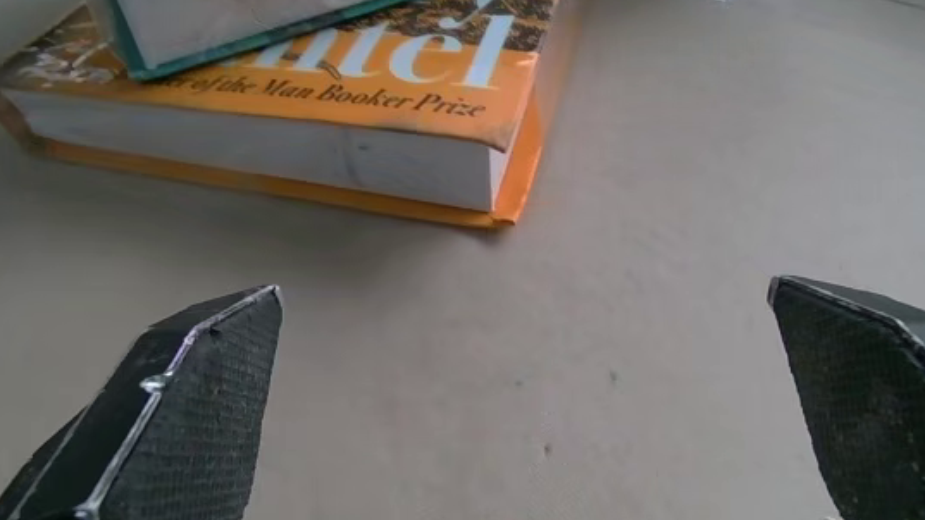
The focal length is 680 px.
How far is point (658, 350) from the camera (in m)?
0.162
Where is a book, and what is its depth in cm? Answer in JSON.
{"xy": [412, 109], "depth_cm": 16.8}
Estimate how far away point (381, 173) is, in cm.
17.9
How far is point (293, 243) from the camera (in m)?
0.193
